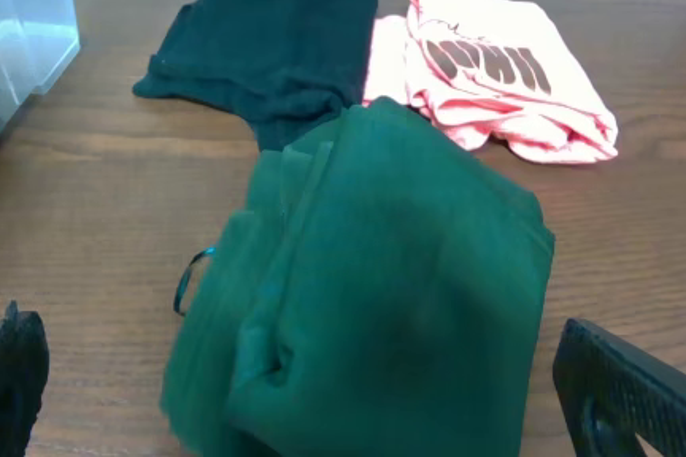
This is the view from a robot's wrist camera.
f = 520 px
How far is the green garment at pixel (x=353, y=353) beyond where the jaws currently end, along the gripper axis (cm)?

Something like 5.7 centimeters.

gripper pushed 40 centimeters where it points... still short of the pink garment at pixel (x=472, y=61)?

No

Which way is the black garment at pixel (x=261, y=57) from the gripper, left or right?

Left, I think.

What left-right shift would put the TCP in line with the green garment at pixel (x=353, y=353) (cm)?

Approximately 1.7 centimeters right.

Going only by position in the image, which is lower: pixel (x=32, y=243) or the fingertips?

In the image, the fingertips appear lower than pixel (x=32, y=243).

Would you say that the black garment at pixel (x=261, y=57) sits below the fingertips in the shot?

No.

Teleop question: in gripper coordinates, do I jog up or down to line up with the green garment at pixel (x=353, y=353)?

You'd move down.

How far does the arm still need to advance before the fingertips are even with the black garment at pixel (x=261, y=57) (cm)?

About 29.1 centimeters, forward only.

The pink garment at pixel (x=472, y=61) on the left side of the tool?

No

